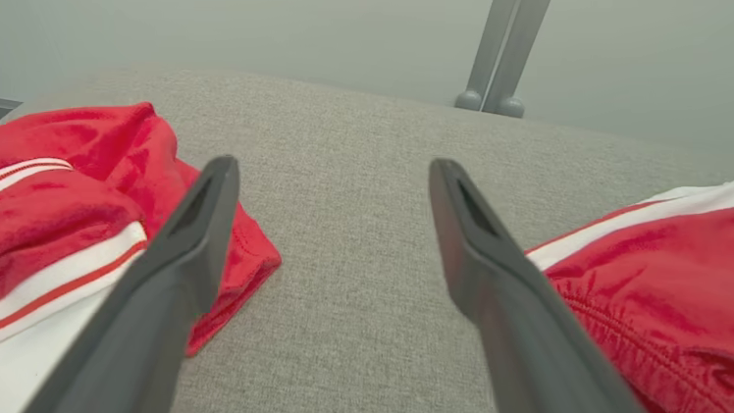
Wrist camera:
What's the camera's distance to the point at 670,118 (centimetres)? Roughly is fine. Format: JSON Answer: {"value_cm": 77}
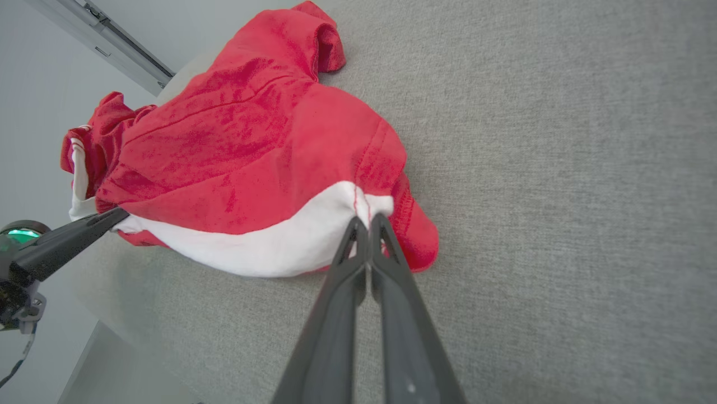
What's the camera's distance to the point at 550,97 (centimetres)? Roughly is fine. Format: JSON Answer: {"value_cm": 15}
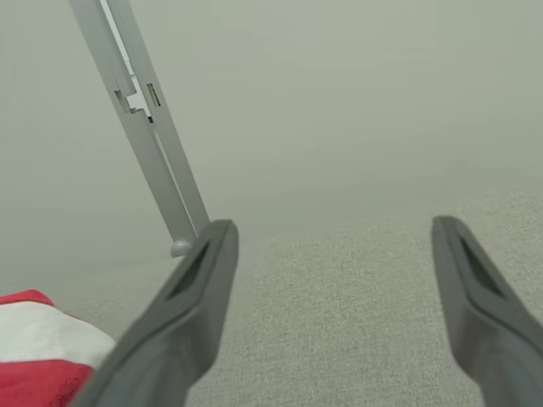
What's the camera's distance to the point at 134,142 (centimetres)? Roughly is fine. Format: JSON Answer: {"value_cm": 79}
